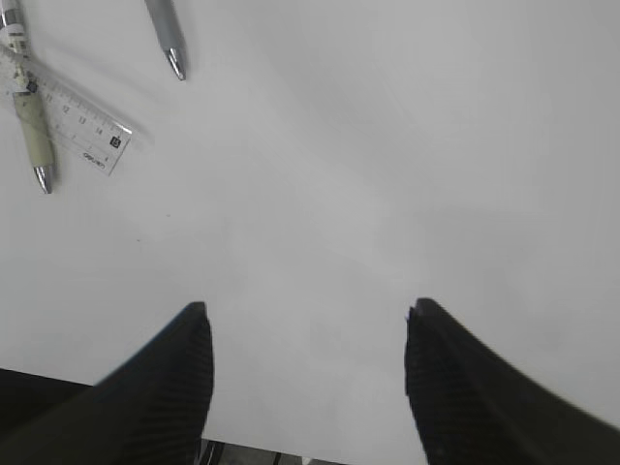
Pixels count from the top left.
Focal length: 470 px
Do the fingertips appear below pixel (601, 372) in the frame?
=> No
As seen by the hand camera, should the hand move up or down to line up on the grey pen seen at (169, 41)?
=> Up
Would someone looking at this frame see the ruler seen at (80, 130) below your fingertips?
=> No
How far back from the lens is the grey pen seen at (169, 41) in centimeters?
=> ~25 cm
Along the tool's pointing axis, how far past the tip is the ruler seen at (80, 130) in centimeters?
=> ~15 cm
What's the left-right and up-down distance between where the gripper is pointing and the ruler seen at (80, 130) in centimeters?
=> 12 cm to the left, 1 cm up
